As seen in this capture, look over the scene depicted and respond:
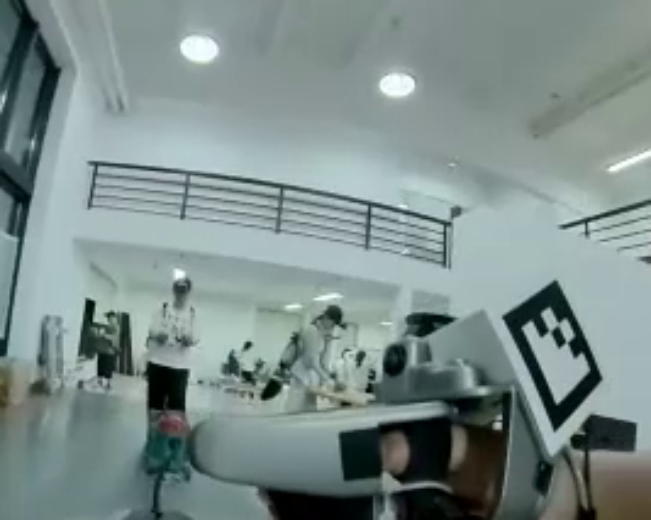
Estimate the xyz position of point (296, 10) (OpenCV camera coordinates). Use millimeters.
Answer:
(-130, -3298, 4795)

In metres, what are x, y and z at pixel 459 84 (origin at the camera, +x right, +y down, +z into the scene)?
(2.259, -2.754, 6.225)

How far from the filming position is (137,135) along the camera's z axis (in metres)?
5.674

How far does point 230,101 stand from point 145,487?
6.135m

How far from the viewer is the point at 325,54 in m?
5.621

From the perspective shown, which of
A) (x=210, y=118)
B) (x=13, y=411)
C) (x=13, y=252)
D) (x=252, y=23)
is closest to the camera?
(x=13, y=411)

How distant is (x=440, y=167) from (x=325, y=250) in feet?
10.286

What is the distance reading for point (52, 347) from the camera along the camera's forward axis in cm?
391.8

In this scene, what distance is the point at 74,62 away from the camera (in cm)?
408.3

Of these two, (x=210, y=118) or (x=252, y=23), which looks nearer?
(x=252, y=23)

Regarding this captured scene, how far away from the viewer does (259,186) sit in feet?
20.331

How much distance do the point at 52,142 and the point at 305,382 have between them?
4.364m

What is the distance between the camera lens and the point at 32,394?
11.260ft

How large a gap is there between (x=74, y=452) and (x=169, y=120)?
218.23 inches

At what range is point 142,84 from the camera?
558.8cm

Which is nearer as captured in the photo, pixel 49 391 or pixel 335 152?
pixel 49 391

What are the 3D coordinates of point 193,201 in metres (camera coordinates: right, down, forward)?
(-2.016, -0.993, 5.734)

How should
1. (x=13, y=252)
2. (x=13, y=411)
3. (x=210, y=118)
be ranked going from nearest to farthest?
(x=13, y=411), (x=13, y=252), (x=210, y=118)

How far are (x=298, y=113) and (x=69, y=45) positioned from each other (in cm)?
394.0

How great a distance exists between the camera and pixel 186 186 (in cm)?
570.4

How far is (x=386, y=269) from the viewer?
662.9cm

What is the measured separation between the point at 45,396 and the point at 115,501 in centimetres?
300.1

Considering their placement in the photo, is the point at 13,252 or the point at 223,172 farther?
the point at 223,172
